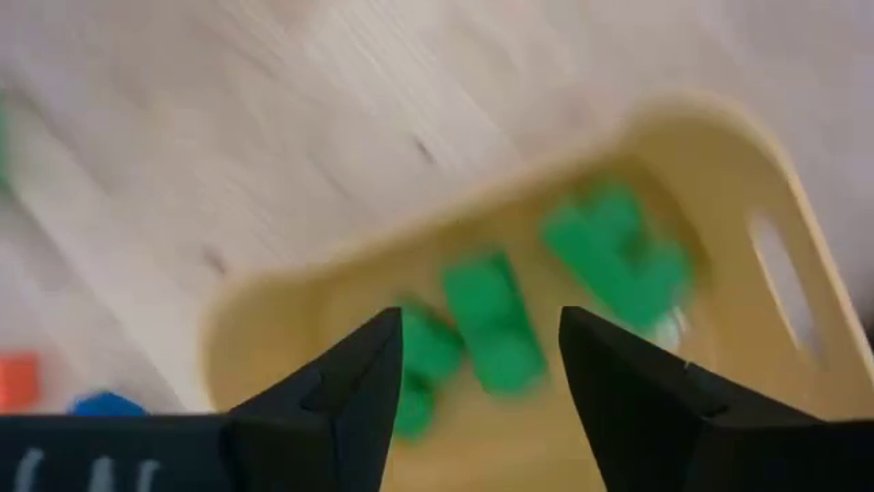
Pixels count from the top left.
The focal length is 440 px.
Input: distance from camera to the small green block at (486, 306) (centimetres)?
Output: 18.2
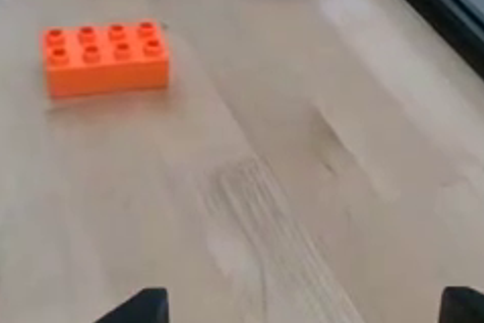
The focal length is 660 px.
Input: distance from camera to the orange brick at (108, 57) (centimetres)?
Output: 32.9
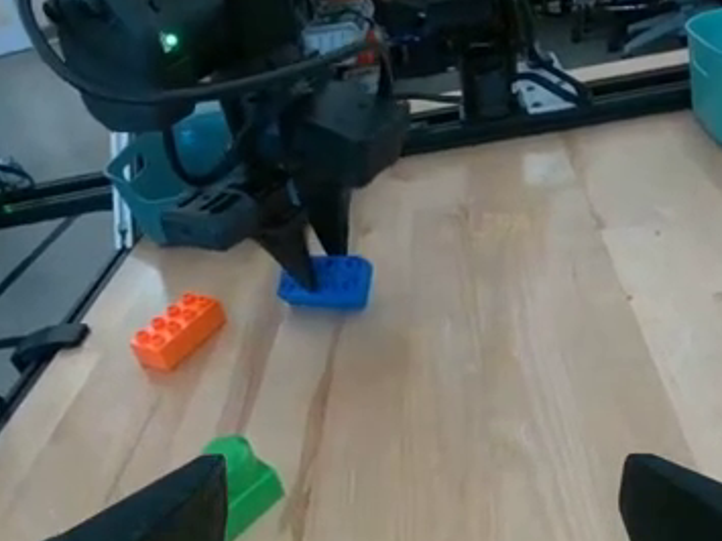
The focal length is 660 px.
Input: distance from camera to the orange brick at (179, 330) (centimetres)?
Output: 44.5
